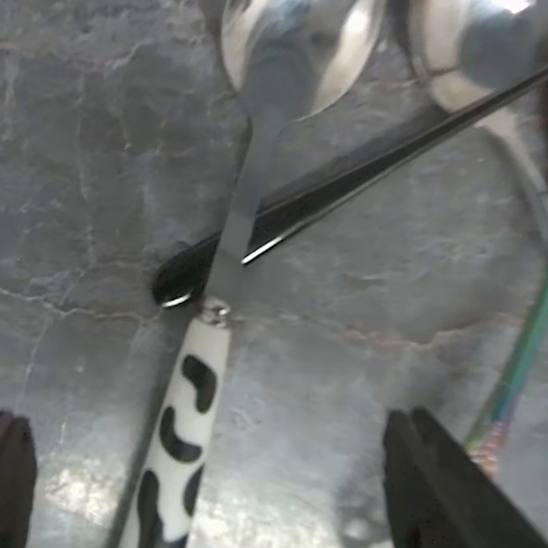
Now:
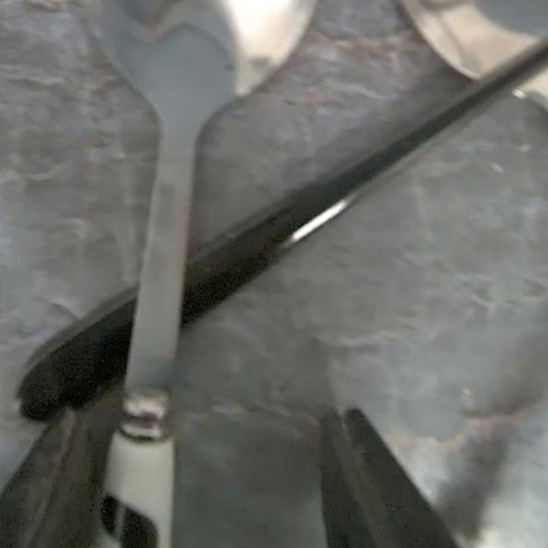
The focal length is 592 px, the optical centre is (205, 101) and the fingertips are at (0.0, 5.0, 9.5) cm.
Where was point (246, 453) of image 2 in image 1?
[298, 347]
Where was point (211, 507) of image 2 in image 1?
[275, 382]
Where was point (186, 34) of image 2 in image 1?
[286, 71]
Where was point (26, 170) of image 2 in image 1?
[168, 150]
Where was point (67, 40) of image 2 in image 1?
[199, 65]
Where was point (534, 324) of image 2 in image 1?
[480, 272]
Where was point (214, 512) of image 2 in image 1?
[276, 385]
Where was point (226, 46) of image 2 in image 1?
[309, 82]
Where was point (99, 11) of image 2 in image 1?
[238, 54]
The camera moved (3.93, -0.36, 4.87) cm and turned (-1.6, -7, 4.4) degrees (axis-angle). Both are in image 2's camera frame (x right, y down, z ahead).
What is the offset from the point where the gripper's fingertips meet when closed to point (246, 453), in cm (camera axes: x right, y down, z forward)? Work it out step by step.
Match in image 1: (298, 347)
Lens distortion: small
Without the rotation = (298, 347) rotated by (1.6, 7, -4.4) degrees = (391, 324)
Parallax in x = 391 - 246 = 145 px
Pixels from centre = 391 - 205 = 186 px
Depth = (focal length · move right - pixels from centre · move ahead) / parallax = (592 · 3.93 - 186 · 4.87) / 145 = (2326.56 - 905.82) / 145 = 1420.74 / 145 = 9.8 cm
Right of the camera ≈ 0.7 cm
Down from the camera ≈ 5.5 cm
From the fingertips = (right, down, depth) - fingertips = (0.7, 5.5, 9.8) - (0.0, 5.0, 9.5) = (0.7, 0.5, 0.3) cm
Would the fingertips close on that exact spot? yes
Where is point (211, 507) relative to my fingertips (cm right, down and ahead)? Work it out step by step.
Match in image 1: (275, 382)
Lens distortion: small
Without the rotation = (275, 382) rotated by (1.6, 7, -4.4) degrees = (370, 360)
Parallax in x = 370 - 211 = 159 px
Pixels from centre = 370 - 205 = 165 px
Depth = (focal length · move right - pixels from centre · move ahead) / parallax = (592 · 3.93 - 165 · 4.87) / 159 = (2326.56 - 803.55) / 159 = 1523.01 / 159 = 9.6 cm
Right of the camera ≈ 0.1 cm
Down from the camera ≈ 6.2 cm
From the fingertips = (right, down, depth) - fingertips = (0.1, 6.2, 9.6) - (0.0, 5.0, 9.5) = (0.1, 1.2, 0.1) cm
Would the fingertips close on that exact spot? maybe
